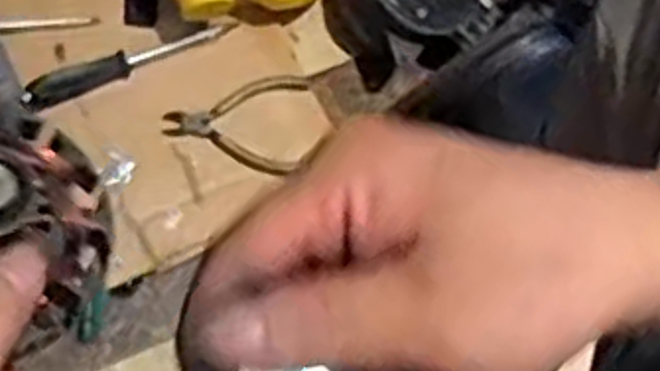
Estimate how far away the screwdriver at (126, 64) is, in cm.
86.3
